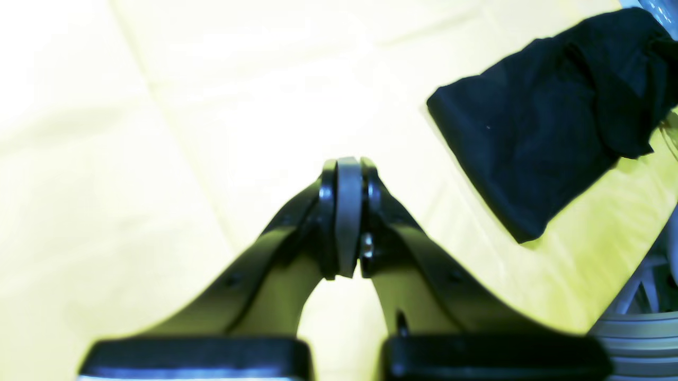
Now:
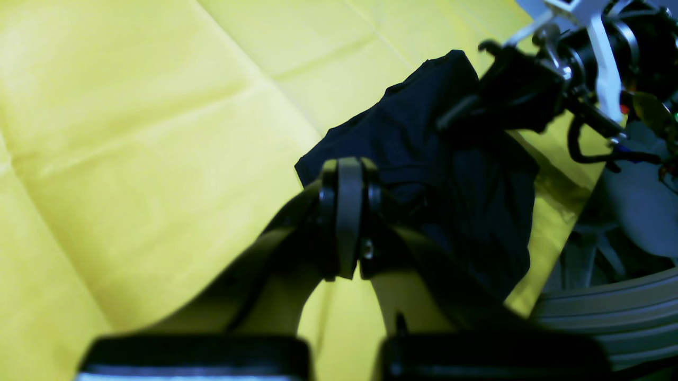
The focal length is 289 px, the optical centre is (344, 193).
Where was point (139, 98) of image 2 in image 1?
[253, 44]
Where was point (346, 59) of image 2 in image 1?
[447, 33]
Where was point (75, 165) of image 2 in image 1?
[196, 99]
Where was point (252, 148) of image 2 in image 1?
[349, 110]
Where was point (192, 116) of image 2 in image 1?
[298, 69]
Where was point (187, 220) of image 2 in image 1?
[287, 167]
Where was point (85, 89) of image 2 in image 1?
[207, 27]
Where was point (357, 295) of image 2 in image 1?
hidden
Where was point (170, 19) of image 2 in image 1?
out of view
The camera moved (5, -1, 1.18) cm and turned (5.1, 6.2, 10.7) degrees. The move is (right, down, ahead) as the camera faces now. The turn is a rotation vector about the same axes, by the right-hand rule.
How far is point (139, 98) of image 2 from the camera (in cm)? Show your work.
In image 1: (253, 44)
Lens distortion: small
Without the rotation = (253, 44) rotated by (-5.1, -6.2, -10.7) degrees = (197, 91)
Disparity in x = 197 - 139 = 58 px
Pixels from centre = 197 - 344 = -147 px
Depth = (focal length · move right - pixels from centre · move ahead) / disparity = (289 · 5 - (-147) · 1.18) / 58 = (1445 - (-173.46)) / 58 = 1618.46 / 58 = 27.9 cm
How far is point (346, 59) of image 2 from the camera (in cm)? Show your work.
In image 1: (447, 33)
Lens distortion: small
Without the rotation = (447, 33) rotated by (-5.1, -6.2, -10.7) degrees = (383, 56)
Disparity in x = 383 - 346 = 37 px
Pixels from centre = 383 - 344 = 39 px
Depth = (focal length · move right - pixels from centre · move ahead) / disparity = (289 · 5 - 39 · 1.18) / 37 = (1445 - 46.02) / 37 = 1398.98 / 37 = 37.8 cm
